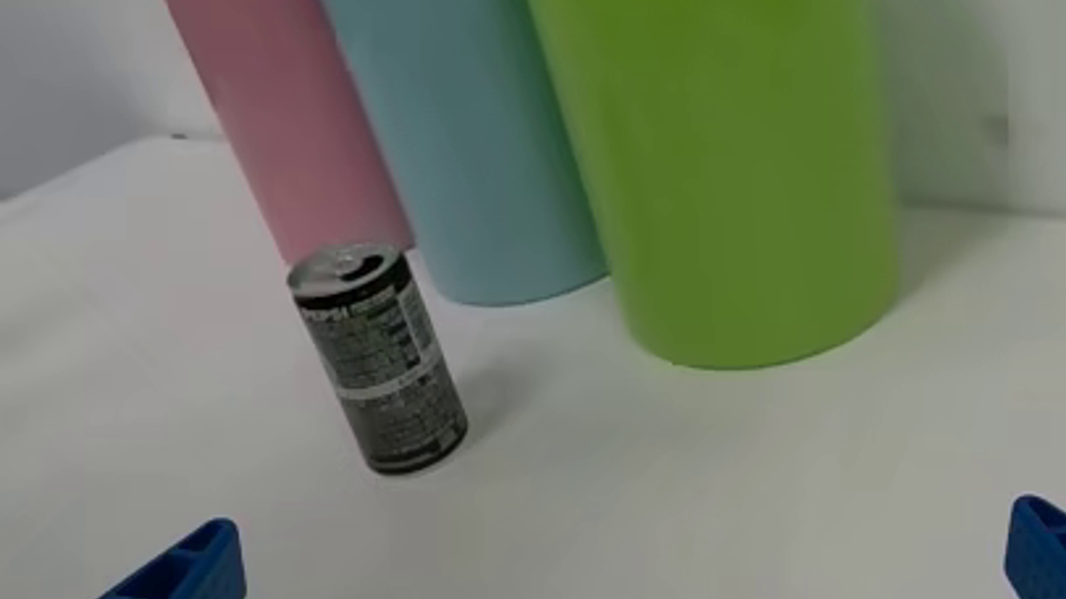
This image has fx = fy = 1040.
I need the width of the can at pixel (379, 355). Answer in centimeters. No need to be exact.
roughly 5 cm
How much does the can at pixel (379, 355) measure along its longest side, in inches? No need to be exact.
roughly 4 in
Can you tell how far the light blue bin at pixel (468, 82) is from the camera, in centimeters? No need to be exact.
roughly 54 cm
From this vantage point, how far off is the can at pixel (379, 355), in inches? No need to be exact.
roughly 18 in
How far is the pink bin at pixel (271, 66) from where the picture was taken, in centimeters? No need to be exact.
roughly 63 cm
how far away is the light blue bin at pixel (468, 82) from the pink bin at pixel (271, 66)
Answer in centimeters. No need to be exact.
roughly 17 cm
